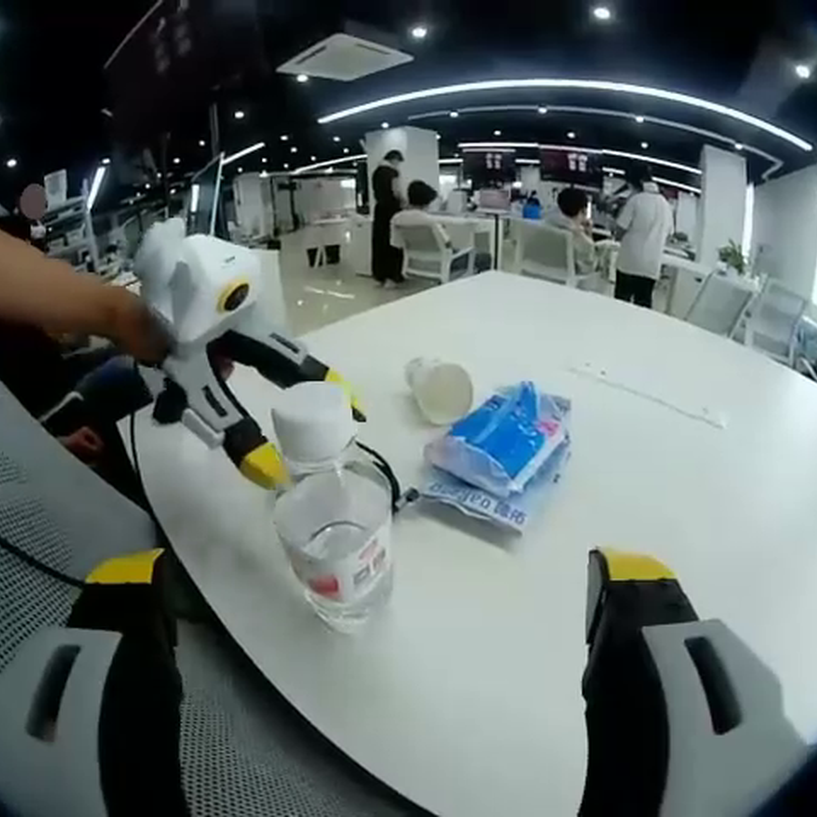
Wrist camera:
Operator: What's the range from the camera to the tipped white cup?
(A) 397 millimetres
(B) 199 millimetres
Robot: A
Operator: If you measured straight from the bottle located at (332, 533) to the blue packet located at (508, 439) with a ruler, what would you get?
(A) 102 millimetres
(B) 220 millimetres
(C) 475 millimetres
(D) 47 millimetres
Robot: B
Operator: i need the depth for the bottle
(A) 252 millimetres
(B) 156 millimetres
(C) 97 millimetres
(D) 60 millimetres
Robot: B
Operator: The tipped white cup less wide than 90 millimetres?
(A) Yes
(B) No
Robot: A
